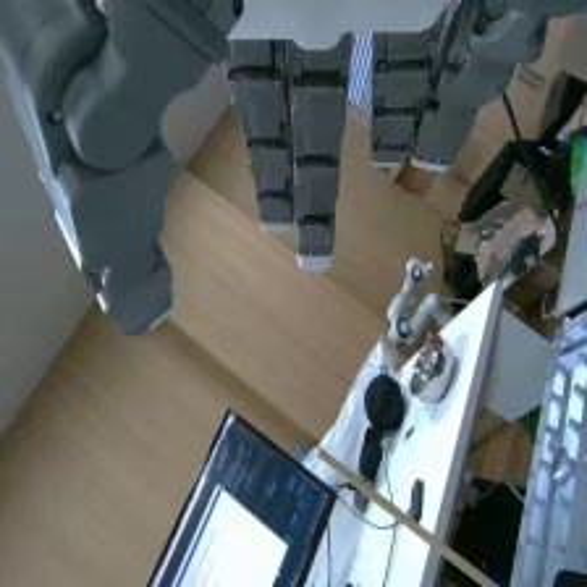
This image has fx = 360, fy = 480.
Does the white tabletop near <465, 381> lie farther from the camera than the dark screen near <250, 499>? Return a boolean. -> false
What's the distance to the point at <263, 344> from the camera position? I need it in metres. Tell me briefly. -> About 2.58 m.
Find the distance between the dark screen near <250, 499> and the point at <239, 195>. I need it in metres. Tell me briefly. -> Approximately 2.40 m.
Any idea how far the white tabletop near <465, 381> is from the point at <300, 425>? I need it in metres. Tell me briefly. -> Around 1.88 m.
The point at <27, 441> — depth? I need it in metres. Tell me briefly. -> 2.40 m or so.
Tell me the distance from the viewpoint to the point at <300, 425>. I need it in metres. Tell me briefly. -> Maybe 2.44 m.
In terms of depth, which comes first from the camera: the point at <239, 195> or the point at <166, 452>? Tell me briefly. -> It's the point at <166, 452>.
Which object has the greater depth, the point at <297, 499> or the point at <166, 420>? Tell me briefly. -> The point at <166, 420> is farther.
